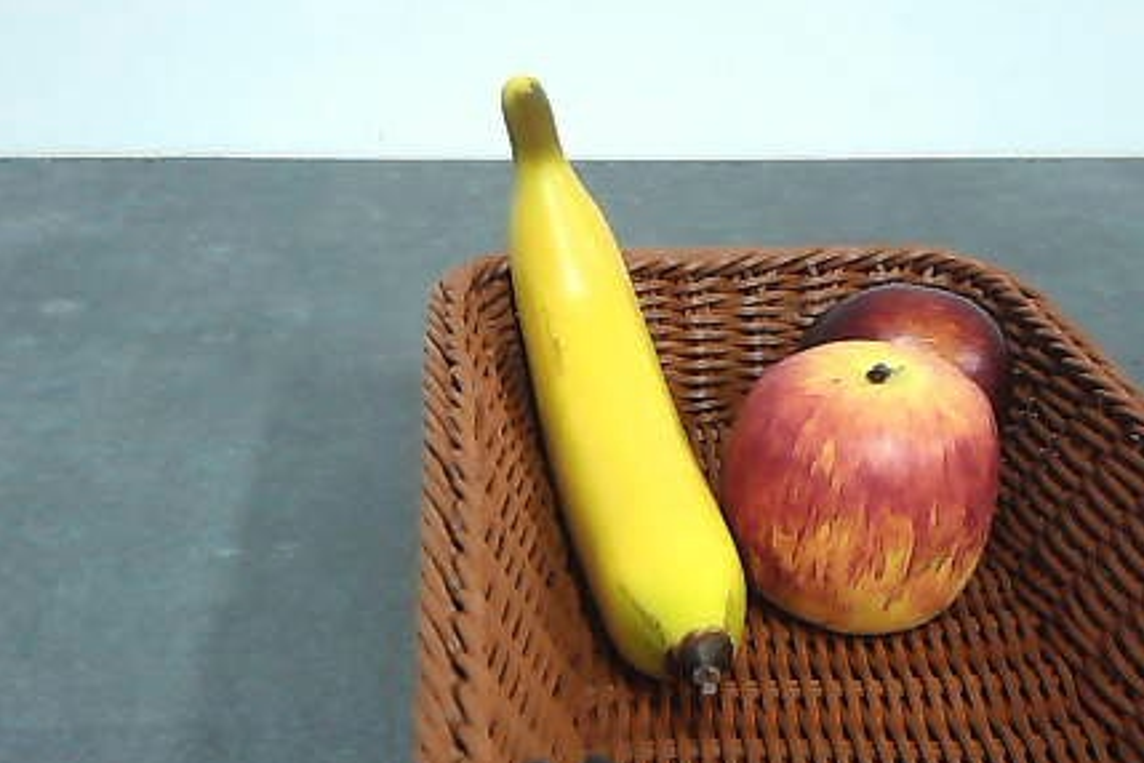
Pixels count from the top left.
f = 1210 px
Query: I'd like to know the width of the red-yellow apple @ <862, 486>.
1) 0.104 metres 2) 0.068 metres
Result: 2
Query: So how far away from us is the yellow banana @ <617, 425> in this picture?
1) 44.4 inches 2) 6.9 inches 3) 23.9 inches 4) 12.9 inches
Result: 4
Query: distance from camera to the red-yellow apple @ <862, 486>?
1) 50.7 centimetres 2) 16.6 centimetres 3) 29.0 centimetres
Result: 3
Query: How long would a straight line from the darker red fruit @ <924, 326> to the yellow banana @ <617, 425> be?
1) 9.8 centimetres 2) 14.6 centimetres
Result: 1
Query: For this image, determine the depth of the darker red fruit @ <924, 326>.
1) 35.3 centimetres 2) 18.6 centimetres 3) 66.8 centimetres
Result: 1
